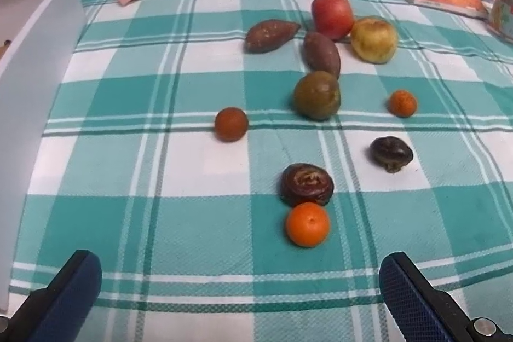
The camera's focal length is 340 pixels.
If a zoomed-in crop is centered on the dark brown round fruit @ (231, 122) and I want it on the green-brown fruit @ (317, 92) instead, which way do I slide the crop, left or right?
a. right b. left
a.

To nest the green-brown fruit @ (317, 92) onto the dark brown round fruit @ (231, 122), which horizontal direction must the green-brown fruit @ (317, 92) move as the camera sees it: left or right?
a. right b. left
b.

